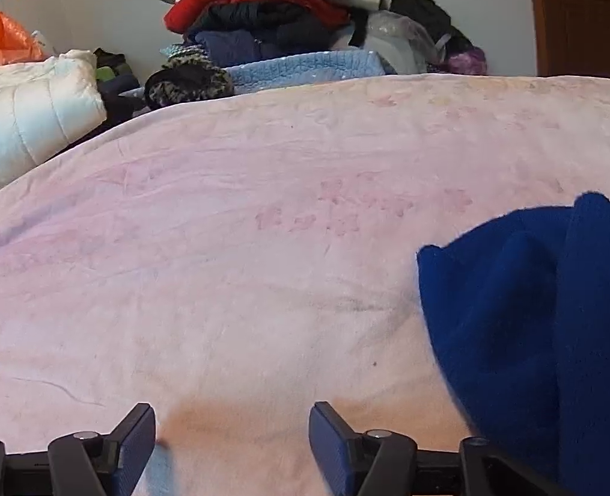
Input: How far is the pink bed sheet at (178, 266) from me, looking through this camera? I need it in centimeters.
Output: Close to 26.0 centimeters.
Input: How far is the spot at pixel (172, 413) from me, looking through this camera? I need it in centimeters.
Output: Close to 16.7 centimeters.
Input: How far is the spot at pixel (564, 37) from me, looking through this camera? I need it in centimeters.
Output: Close to 185.7 centimeters.
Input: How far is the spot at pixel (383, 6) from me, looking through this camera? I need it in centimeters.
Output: Close to 190.1 centimeters.
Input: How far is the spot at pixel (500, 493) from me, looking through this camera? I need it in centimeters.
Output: Close to 7.9 centimeters.
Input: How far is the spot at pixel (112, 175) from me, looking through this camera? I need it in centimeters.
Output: Close to 42.1 centimeters.
